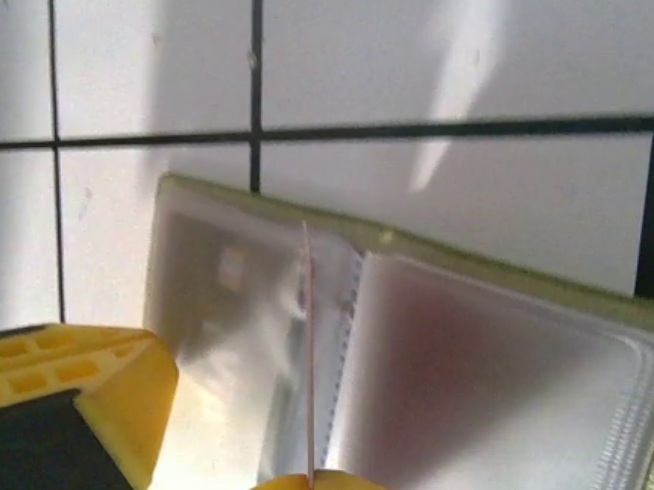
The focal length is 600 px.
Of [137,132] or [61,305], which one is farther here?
[61,305]

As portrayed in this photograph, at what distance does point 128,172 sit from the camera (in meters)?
0.202

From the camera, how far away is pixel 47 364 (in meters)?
0.152

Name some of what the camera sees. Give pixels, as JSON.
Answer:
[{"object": "red credit card", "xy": [310, 349]}]

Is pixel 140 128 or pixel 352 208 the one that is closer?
pixel 352 208

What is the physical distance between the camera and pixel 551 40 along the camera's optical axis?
12.6cm

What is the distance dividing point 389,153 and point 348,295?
37mm

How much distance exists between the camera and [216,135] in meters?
0.179

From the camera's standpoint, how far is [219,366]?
0.179m

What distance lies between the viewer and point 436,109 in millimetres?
140

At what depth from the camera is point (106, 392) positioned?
0.142 metres

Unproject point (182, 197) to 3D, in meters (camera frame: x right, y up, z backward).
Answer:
(-0.045, 0.015, -0.187)

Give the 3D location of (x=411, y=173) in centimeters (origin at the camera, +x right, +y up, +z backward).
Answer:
(2.0, 1.7, -14.4)

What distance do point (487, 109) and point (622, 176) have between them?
1.22 inches

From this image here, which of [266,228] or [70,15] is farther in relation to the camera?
[70,15]

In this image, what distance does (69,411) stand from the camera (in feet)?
0.440

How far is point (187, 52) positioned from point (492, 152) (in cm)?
10.0
